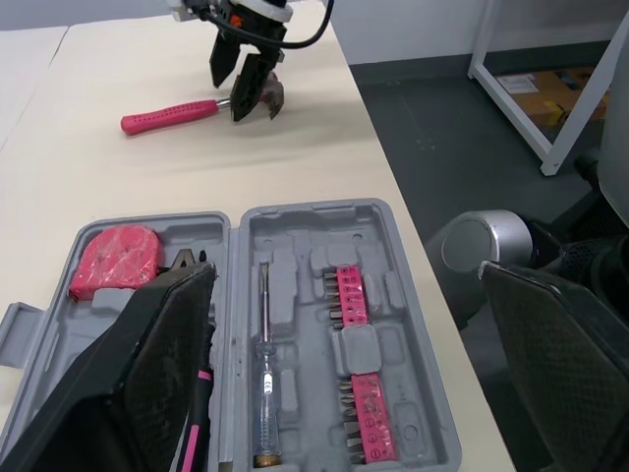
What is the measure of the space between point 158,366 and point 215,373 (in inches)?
7.24

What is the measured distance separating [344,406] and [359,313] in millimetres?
60

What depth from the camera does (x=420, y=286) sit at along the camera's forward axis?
0.289 metres

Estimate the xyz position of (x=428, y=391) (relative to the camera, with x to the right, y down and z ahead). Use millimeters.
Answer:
(66, 93, 230)

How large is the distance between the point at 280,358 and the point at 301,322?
0.028m

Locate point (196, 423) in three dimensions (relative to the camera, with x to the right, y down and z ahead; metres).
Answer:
(-0.067, 0.105, 0.214)

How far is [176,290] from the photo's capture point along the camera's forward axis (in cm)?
7.6

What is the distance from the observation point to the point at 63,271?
11.03 inches

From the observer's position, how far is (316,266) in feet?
0.925

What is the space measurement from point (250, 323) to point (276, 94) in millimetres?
272

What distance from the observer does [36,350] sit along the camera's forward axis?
242 mm

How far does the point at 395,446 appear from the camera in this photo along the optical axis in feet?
0.706

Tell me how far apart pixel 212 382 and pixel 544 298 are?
0.206 m

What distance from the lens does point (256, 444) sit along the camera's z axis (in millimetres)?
210

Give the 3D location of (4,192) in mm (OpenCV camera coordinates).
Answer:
(-302, -42, 370)

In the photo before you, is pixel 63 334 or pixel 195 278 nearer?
pixel 195 278

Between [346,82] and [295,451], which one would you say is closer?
[295,451]

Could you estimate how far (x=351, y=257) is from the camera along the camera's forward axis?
0.287 meters

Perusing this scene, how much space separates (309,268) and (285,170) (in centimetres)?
12.2

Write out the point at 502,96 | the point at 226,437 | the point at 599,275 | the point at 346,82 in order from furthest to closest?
1. the point at 502,96
2. the point at 346,82
3. the point at 599,275
4. the point at 226,437

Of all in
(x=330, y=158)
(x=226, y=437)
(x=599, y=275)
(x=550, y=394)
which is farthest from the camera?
(x=330, y=158)

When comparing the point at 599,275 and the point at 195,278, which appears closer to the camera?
the point at 195,278

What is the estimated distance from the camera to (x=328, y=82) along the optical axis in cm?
46.5
